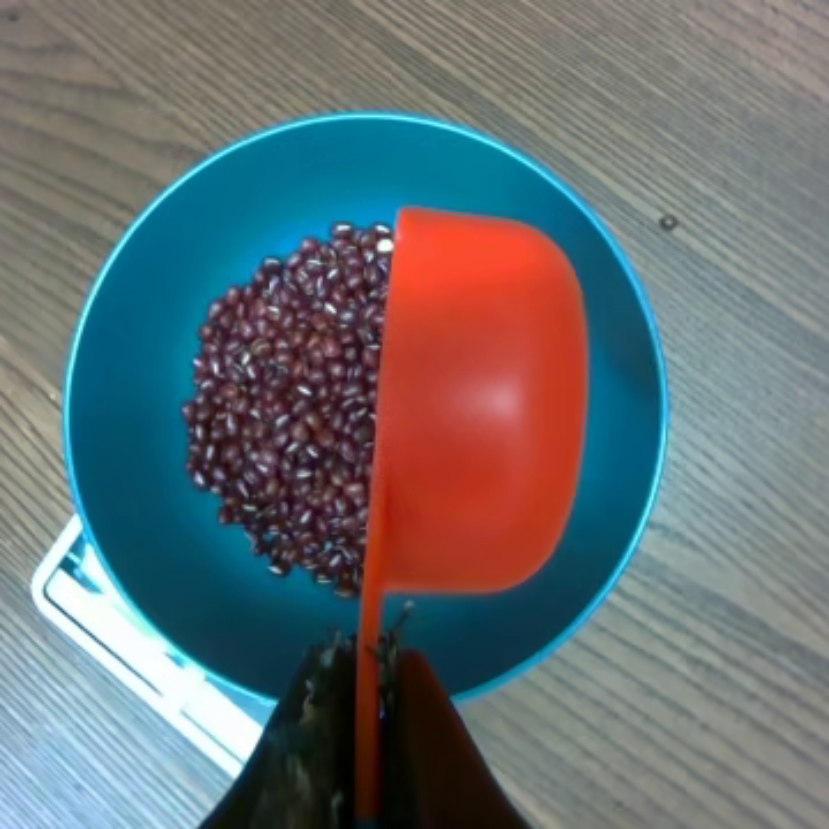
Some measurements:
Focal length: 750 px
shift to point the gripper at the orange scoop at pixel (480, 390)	right by 0.5 in / up by 1.3 in
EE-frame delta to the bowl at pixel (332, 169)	left by 0.7 in / up by 1.7 in / forward by 6.6 in
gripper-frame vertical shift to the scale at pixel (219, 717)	down by 6.1 in
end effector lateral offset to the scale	left by 2.5 in
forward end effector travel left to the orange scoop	0.7 in
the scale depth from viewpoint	11.2 in
